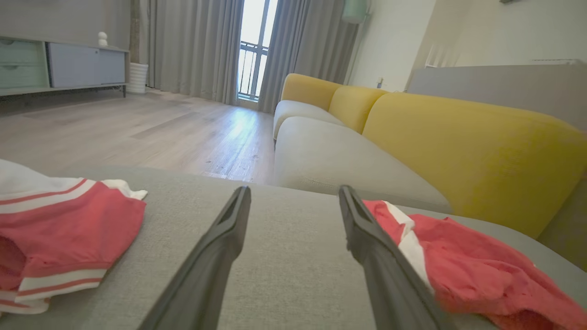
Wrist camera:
How far is the point at (520,301) from where the picture was taken? -> roughly 0.23 meters
How far is the point at (401,195) from where the picture was taken? -> roughly 0.68 meters
How far is the point at (160,212) from where the picture was taken? -> roughly 0.30 meters
How far is the point at (47,83) from where the picture was taken? -> roughly 1.52 meters
